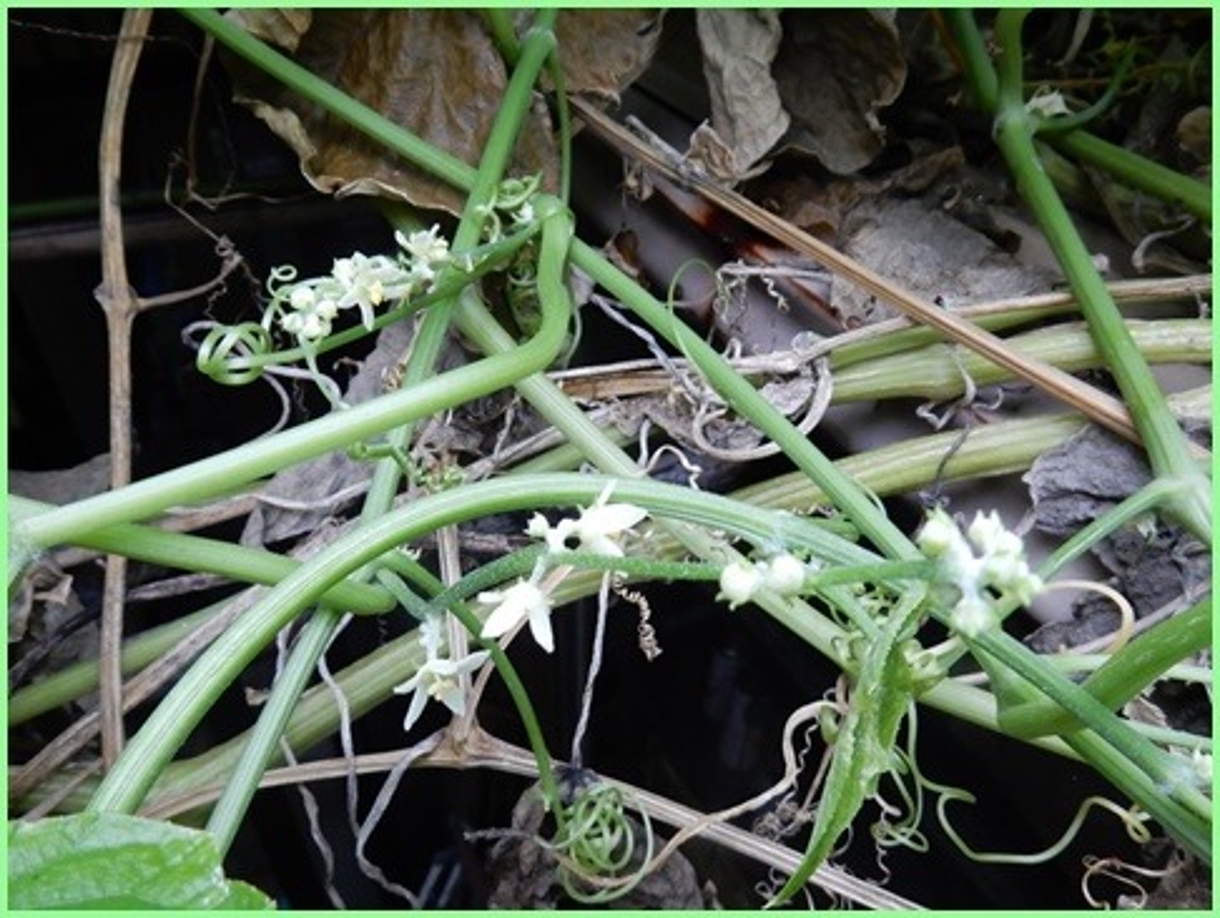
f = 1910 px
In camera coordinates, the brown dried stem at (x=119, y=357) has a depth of 0.323 m.
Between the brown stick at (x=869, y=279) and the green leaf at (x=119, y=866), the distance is 0.165 m.
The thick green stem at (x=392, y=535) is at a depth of 0.272 m.
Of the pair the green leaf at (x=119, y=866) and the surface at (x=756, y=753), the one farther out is the surface at (x=756, y=753).
